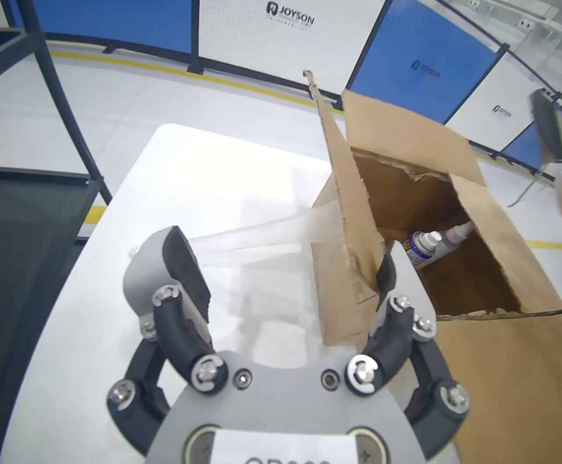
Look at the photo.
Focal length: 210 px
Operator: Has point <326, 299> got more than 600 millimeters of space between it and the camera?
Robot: No.
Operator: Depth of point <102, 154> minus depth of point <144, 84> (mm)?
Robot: -500 millimeters.
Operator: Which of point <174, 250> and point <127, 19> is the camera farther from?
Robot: Point <127, 19>.
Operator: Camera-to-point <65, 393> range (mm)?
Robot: 191 millimeters.
